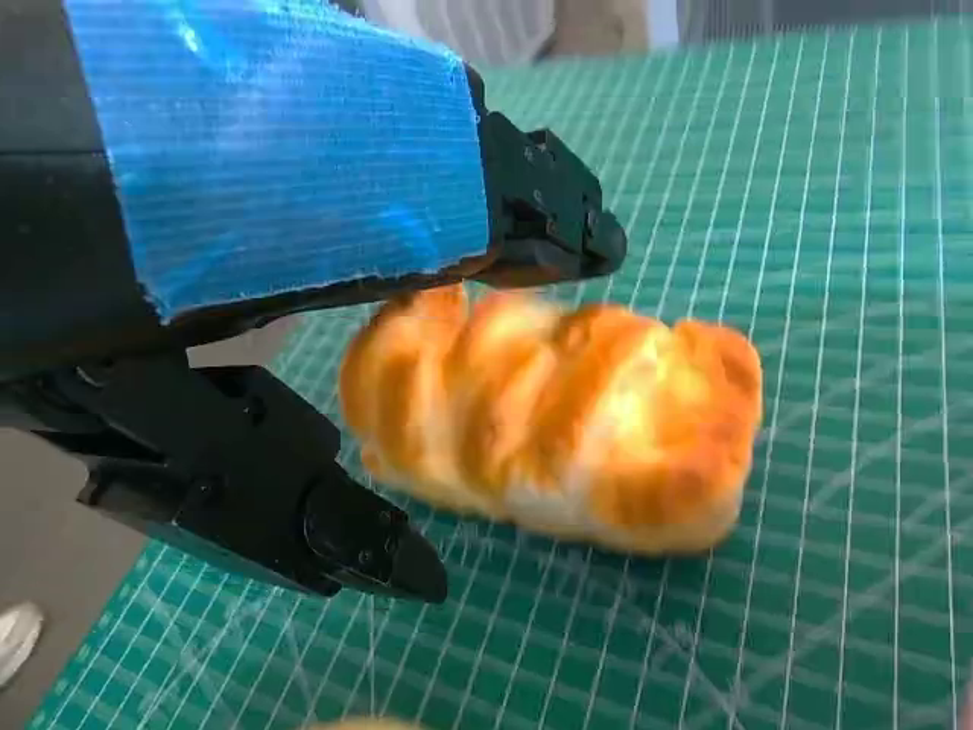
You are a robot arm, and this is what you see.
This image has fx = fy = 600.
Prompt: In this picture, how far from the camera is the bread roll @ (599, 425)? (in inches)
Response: about 5 in

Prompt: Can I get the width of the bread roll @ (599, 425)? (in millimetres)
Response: about 53 mm

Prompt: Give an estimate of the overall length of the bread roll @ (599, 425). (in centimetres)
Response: about 10 cm

